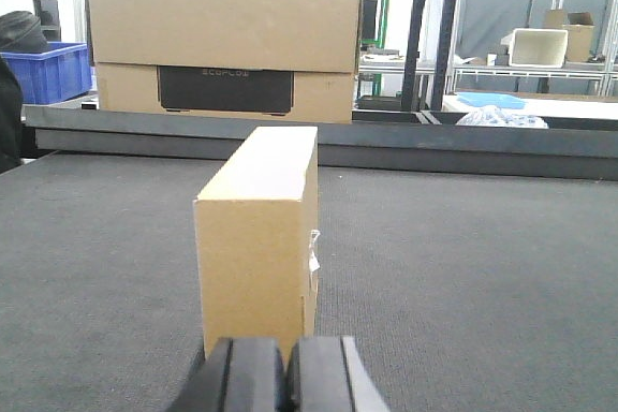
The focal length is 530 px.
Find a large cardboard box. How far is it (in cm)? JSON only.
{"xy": [224, 50], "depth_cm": 91.4}
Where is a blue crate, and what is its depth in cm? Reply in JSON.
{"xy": [47, 70], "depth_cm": 157.6}
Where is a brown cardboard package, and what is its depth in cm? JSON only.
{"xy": [261, 236], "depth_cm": 27.4}
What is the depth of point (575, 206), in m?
0.763
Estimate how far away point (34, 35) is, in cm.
164.2
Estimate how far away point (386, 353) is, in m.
0.404
